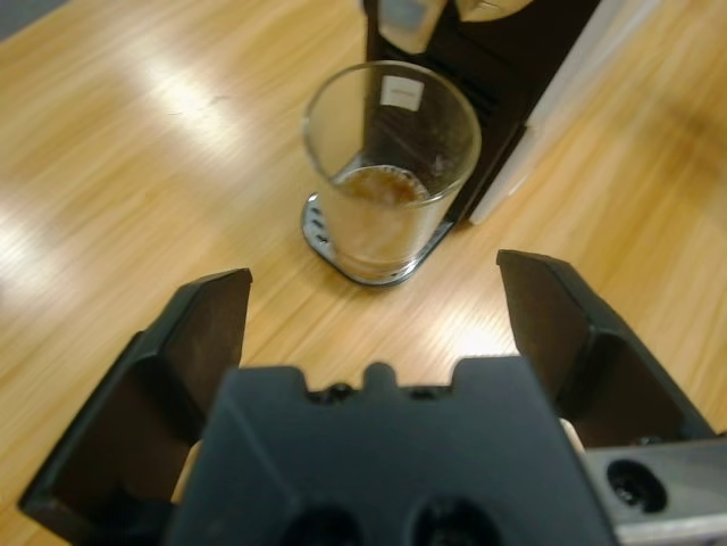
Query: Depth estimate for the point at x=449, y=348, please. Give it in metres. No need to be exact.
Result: 0.22 m
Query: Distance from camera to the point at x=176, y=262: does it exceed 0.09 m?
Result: yes
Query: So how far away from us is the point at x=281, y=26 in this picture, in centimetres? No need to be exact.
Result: 30 cm
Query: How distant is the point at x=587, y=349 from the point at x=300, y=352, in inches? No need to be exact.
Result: 7 in
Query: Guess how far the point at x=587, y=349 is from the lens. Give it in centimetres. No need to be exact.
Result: 8 cm
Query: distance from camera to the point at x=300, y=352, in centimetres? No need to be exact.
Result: 21 cm
